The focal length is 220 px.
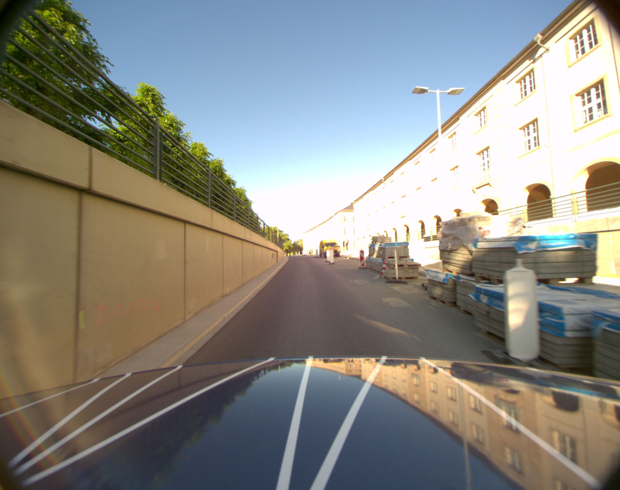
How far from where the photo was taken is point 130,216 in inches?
118

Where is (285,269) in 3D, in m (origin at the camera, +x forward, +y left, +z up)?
(15.69, 1.84, -1.61)

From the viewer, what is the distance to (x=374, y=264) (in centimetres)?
1261

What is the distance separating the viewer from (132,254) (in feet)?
10.2

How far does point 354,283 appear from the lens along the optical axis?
9276 mm

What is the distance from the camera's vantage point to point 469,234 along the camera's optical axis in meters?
4.32

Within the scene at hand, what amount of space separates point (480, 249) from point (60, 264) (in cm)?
587

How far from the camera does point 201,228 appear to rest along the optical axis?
4923 millimetres

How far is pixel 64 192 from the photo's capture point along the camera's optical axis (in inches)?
85.8

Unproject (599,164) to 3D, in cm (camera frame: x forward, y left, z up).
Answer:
(1213, -1604, 458)

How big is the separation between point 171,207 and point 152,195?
460 millimetres

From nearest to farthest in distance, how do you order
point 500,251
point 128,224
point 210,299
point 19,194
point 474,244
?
1. point 19,194
2. point 128,224
3. point 500,251
4. point 474,244
5. point 210,299

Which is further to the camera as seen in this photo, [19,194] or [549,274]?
[549,274]

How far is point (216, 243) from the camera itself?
5.90 metres

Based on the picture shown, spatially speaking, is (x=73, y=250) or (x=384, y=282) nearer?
(x=73, y=250)

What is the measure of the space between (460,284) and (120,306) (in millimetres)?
5908

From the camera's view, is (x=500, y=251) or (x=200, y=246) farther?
(x=200, y=246)

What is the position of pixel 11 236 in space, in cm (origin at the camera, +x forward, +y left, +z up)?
(186, 256, 9)

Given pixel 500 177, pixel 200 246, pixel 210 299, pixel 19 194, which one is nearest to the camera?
pixel 19 194

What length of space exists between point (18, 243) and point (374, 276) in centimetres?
1087

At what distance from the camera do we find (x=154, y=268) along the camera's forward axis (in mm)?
3557

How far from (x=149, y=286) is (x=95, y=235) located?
44.9 inches

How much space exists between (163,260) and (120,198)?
1282 mm
